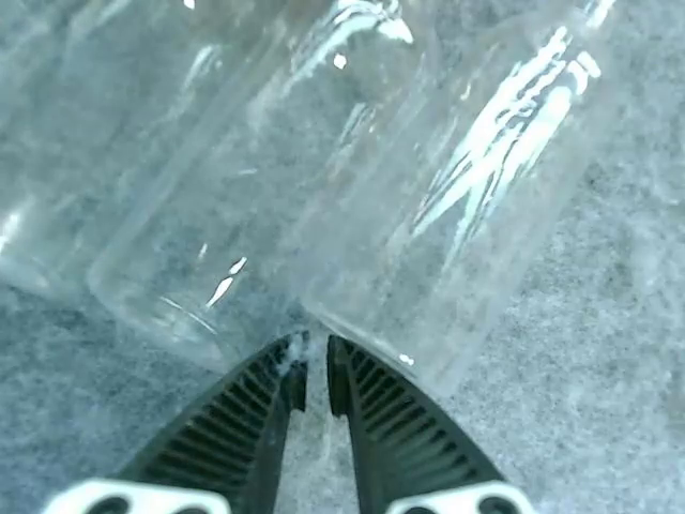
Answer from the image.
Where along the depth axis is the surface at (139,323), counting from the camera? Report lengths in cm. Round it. 13 cm
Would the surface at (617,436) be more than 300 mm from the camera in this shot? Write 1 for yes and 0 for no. 0
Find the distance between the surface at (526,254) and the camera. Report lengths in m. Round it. 0.14 m
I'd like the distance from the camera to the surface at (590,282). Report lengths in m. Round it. 0.14 m
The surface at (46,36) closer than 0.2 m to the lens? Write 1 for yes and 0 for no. 1
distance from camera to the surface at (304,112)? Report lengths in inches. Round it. 5 in
